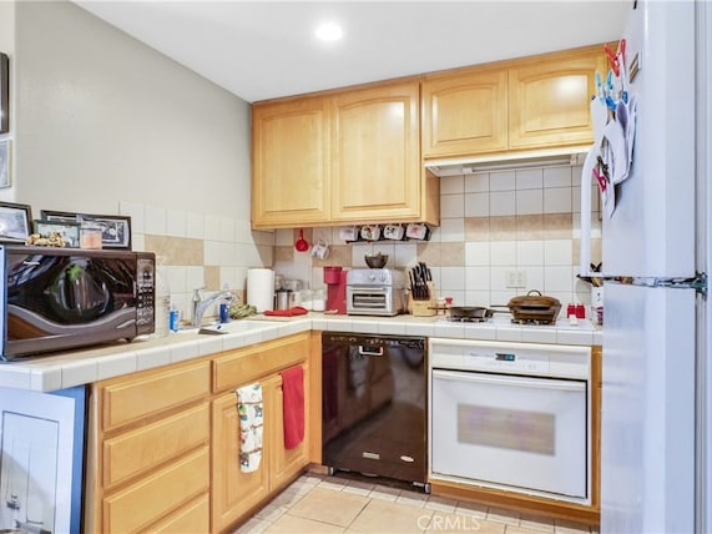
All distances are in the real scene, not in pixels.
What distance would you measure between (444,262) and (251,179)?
136 cm

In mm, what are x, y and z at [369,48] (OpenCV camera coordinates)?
(67, -1085, 2321)

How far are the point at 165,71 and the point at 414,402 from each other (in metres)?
2.09

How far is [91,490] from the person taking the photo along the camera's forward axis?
4.55ft

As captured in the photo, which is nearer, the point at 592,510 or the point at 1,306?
the point at 1,306

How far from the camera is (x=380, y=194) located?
108 inches

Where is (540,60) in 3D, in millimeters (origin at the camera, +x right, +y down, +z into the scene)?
(938, -1051, 2409)

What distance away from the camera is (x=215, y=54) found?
2.34m

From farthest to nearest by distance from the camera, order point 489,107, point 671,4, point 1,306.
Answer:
1. point 489,107
2. point 1,306
3. point 671,4

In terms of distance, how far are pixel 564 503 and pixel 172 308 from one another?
205 cm

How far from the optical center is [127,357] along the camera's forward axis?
1.48 m

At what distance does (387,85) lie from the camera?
2.72 metres

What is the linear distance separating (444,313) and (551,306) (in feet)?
2.21

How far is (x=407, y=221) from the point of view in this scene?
2.72 metres

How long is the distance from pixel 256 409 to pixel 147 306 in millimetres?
651

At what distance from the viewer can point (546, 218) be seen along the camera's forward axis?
2710mm

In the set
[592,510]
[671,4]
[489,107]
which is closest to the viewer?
[671,4]

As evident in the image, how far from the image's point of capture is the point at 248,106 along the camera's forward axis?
304 cm

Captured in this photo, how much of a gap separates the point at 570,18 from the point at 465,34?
44 cm

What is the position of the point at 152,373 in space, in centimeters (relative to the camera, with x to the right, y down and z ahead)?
(-70, 37, 159)

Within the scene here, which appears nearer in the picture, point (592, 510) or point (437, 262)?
point (592, 510)

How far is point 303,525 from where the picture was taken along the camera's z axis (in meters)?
2.11

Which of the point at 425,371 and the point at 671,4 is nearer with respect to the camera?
the point at 671,4
